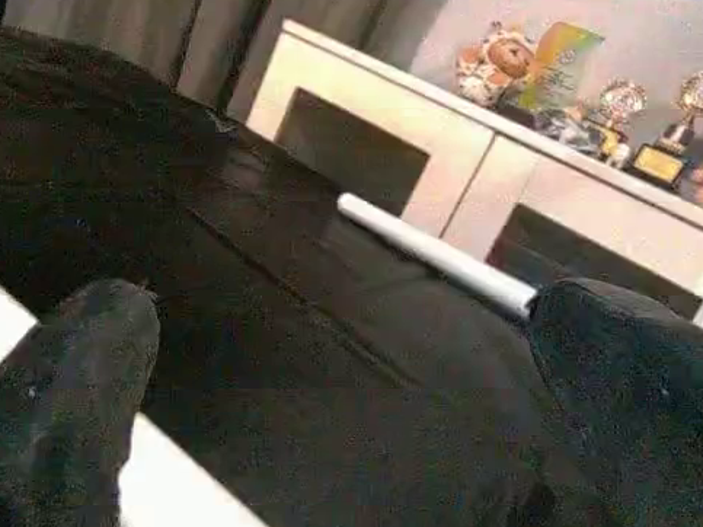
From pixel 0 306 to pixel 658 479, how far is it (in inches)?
9.51

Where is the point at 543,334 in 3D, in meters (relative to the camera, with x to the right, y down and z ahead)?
(0.032, 0.012, 0.099)

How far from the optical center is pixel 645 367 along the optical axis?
0.08m

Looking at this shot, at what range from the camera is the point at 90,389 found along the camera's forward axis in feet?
0.23

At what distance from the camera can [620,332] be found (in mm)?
83

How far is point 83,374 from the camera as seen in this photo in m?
0.07

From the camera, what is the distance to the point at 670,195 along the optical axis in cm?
55.7

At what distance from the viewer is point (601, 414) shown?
0.279ft

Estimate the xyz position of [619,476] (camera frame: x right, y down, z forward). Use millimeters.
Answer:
(37, 30, 82)

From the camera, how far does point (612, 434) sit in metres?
0.08

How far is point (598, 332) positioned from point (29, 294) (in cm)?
27.6

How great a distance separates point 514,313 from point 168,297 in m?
0.35

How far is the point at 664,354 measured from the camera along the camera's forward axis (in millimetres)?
77

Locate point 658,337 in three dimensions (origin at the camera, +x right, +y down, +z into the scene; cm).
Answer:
(4.1, 1.0, 7.9)

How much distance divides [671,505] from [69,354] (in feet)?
0.26

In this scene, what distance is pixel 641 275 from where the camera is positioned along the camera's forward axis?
1.885 feet
